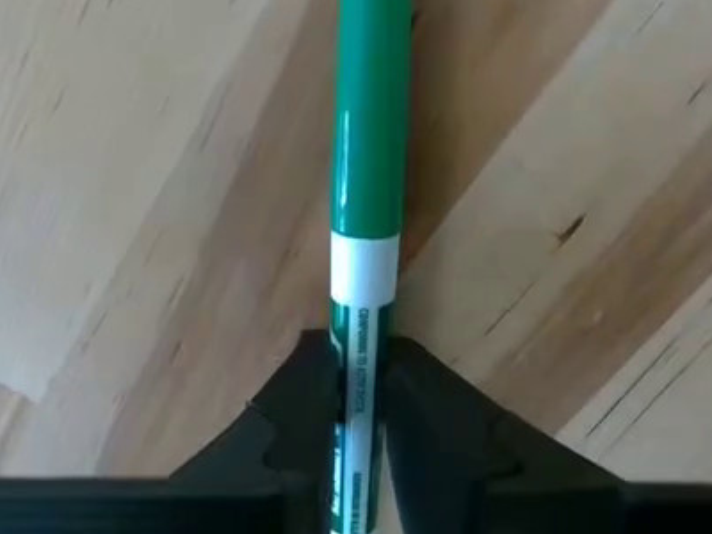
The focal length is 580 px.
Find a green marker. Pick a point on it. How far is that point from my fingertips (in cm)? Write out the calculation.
Where the fingertips would meet: pixel (369, 366), depth ≈ 11.0 cm
Green marker: pixel (372, 82), depth ≈ 7.7 cm
Ahead = object depth - fingertip depth = 7.7 - 11.0 = -3.3 cm
Right of the fingertips ≈ -0.2 cm
Down from the fingertips ≈ -4.3 cm
Total distance = sqrt(ahead^2 + right^2 + down^2) = sqrt((-3.3)^2 + (-0.2)^2 + (-4.3)^2) = 5.4 cm
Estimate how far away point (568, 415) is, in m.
0.09
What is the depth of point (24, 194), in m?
0.09
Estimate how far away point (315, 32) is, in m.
0.07
